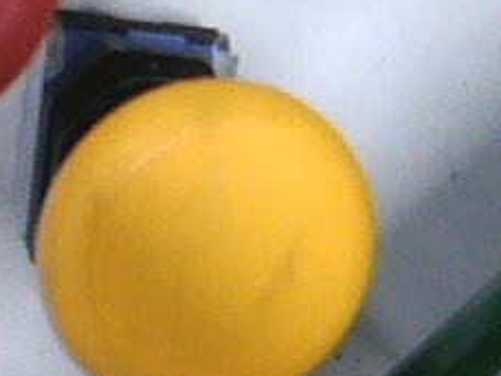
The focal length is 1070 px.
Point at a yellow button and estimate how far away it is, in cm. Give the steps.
Position in the image: (207, 234)
Edge pixels: (42, 286), (370, 204)
Size in pixels = √((370 - 42)² + (286 - 204)²) = 338 px
Real size ≈ 3.7 cm
Depth = focal length × real size / size in pixels = 1070 × 3.7 / 338 = 11.7 cm
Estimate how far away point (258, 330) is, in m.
0.119
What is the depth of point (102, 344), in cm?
11.6
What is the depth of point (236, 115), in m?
0.113
